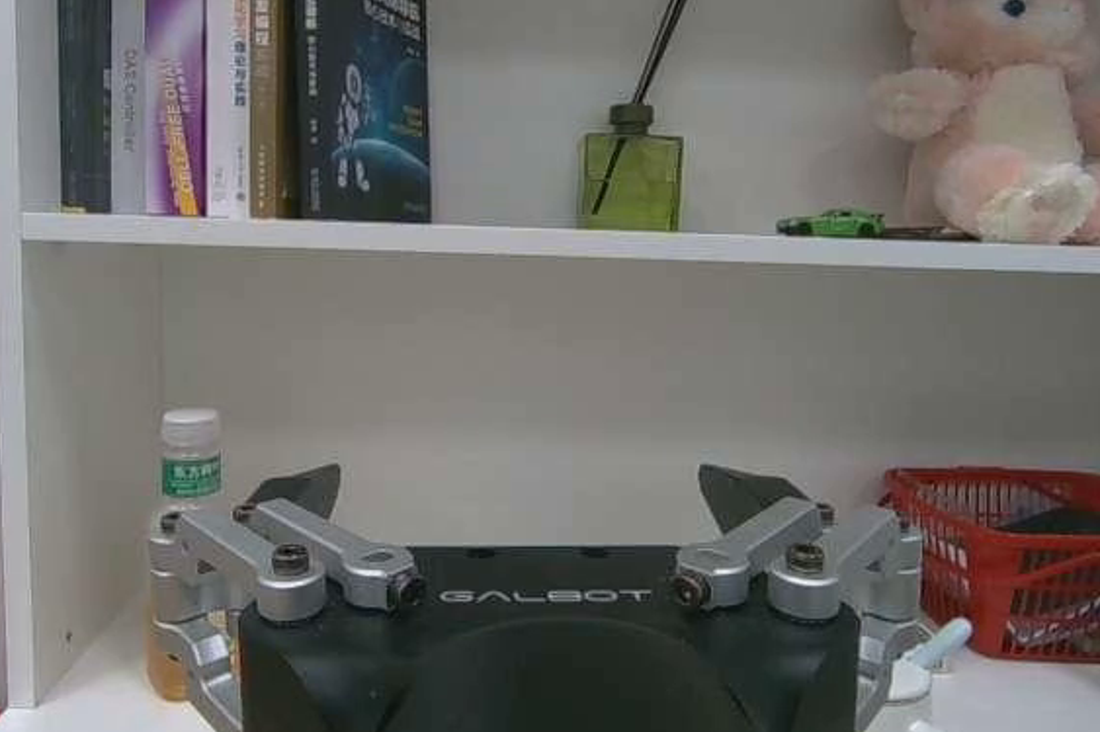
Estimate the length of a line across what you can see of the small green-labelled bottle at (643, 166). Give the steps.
True size: about 9.0 cm
Edge pixels: (582, 165), (680, 168)
Apparent size = sqrt((680 - 582)^2 + (168 - 165)^2) = 98 px
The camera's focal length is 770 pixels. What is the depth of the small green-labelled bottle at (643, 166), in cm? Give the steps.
Depth = focal length * true size / apparent size = 770 * 9.0 / 98 = 70.7 cm
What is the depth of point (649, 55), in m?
0.73
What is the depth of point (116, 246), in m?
0.55
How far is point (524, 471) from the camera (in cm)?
77.2
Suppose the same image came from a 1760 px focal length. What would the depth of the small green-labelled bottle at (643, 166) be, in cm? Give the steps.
Depth = focal length * true size / apparent size = 1760 * 9.0 / 98 = 161.6 cm
